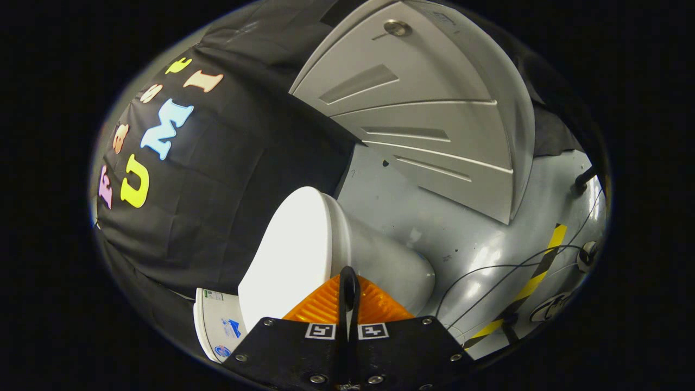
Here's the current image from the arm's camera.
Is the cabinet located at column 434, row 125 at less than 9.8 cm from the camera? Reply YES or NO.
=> NO
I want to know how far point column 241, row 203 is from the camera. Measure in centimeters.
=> 84.8
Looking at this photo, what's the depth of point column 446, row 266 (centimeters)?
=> 44.2
